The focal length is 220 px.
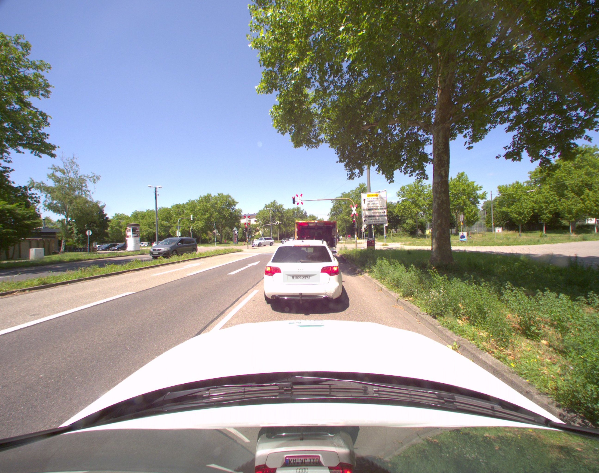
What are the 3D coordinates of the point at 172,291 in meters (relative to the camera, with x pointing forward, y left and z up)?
(6.55, 3.82, -1.61)

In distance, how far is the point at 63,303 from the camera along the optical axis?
545cm

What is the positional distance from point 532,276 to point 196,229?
78.5 metres

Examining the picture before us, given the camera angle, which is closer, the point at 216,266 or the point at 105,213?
the point at 216,266

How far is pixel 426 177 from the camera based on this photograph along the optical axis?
399 inches

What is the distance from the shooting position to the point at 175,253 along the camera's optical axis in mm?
18418

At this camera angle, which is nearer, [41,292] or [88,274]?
[41,292]

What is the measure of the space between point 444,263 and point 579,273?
322cm

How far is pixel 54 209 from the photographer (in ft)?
97.5

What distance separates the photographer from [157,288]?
6.92 m

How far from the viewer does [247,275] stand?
9009mm

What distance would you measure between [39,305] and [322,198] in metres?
25.9

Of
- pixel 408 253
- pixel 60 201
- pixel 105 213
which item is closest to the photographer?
pixel 408 253

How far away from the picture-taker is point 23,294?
21.6ft

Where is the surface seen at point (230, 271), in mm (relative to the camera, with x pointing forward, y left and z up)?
(10100, 3291, -1615)

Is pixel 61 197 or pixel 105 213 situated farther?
pixel 105 213

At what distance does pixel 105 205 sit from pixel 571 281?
1973 inches

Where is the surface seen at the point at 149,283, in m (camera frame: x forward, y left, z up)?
(7.64, 5.26, -1.64)

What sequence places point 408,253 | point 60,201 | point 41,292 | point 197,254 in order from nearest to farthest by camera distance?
1. point 41,292
2. point 408,253
3. point 197,254
4. point 60,201

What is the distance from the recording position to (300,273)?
4428 millimetres

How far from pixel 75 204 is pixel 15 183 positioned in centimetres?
2147

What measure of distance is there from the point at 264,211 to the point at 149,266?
63.4 meters

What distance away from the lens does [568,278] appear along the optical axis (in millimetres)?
5334
